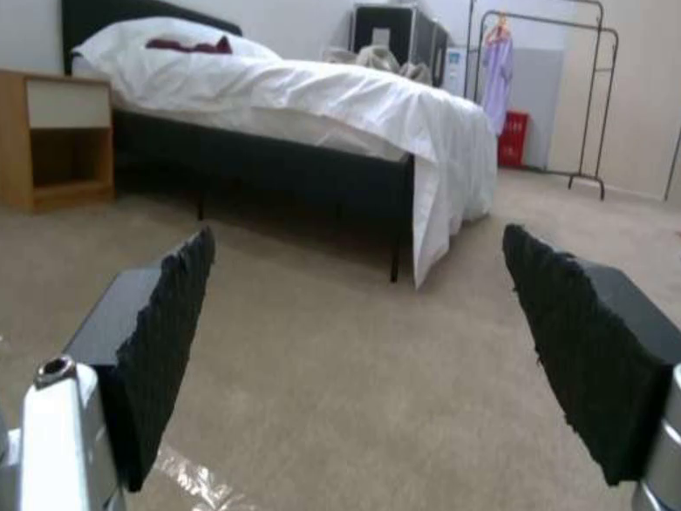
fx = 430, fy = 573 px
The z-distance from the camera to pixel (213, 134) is 183 centimetres.
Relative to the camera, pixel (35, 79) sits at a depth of 165 centimetres.
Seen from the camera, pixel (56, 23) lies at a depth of 217 centimetres.
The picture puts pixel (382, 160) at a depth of 151 centimetres.
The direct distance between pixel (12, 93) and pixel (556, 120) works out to 553 centimetres.
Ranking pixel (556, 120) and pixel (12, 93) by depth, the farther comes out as pixel (556, 120).
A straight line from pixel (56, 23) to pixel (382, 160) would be 190 centimetres long.
